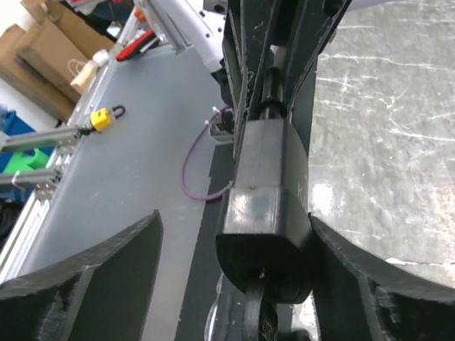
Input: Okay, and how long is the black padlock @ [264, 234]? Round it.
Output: I'd put the black padlock @ [264, 234] at 2 in.
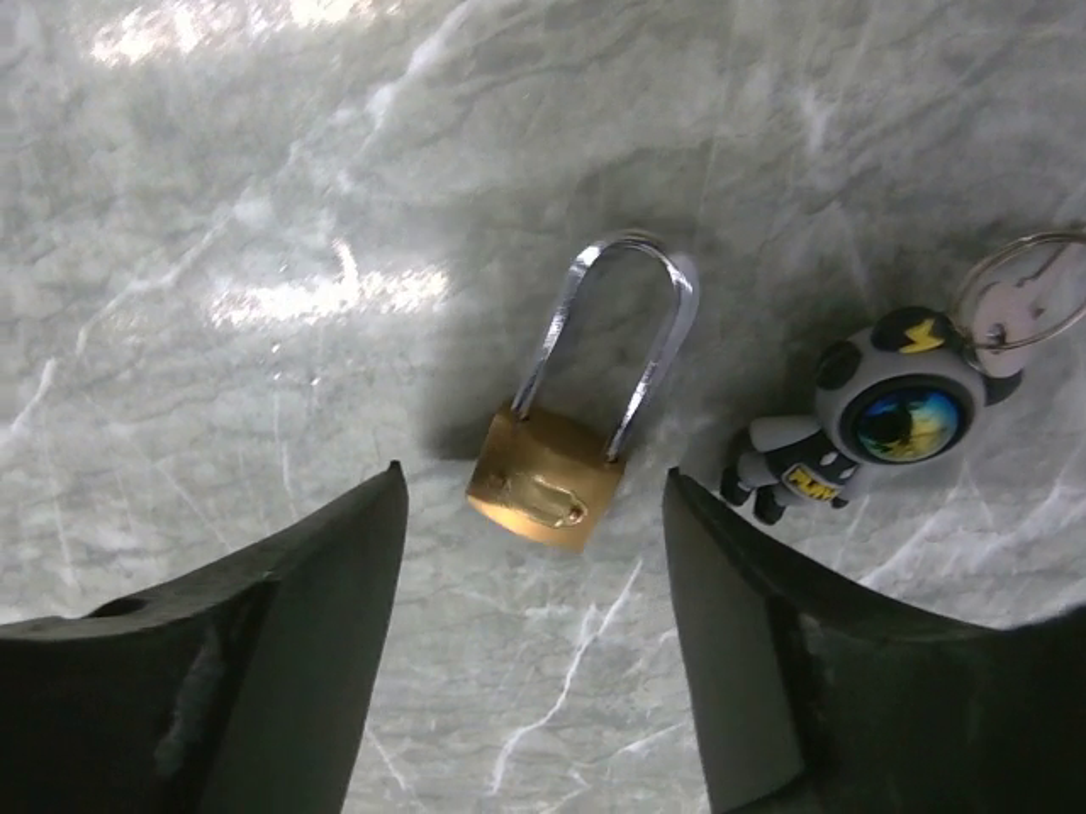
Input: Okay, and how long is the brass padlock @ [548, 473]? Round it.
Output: I'd put the brass padlock @ [548, 473] at 3 in.
